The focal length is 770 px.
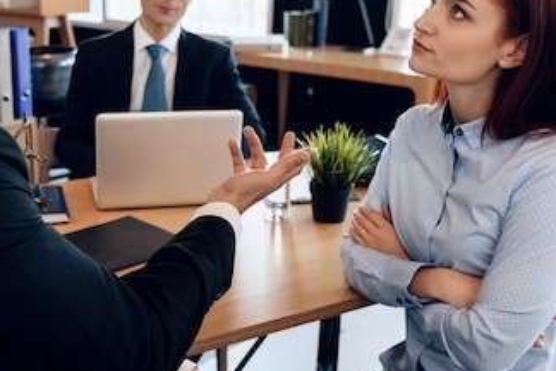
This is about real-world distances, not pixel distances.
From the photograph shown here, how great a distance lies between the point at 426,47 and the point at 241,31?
14.4 ft

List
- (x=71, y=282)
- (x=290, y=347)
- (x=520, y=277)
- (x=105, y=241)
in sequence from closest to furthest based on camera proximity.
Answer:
(x=71, y=282) < (x=520, y=277) < (x=105, y=241) < (x=290, y=347)

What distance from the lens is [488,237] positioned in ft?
4.41

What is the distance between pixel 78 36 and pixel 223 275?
5962 millimetres

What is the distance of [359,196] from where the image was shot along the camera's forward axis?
80.5 inches

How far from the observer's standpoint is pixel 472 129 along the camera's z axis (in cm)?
139

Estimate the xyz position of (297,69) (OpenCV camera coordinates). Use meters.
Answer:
(0.10, -0.64, 4.28)

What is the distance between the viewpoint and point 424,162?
4.77ft

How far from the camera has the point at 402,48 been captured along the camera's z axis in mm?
4478

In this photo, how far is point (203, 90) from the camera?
8.54ft

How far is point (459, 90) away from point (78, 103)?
148 centimetres

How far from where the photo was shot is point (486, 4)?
1.31m

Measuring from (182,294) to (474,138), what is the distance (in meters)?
0.64

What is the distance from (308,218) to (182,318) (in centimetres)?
86

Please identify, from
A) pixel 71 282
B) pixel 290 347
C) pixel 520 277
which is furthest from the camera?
pixel 290 347

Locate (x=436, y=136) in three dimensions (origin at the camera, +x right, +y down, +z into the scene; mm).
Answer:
(291, -91, 1466)

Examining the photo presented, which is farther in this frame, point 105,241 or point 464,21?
point 105,241

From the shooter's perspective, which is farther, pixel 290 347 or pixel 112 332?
pixel 290 347

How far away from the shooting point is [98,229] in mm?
1647

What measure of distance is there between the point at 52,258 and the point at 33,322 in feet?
0.24

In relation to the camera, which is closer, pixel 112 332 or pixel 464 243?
pixel 112 332

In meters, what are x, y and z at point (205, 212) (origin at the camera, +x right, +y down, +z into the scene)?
(-0.12, 0.04, 1.22)

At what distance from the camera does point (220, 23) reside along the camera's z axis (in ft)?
18.9
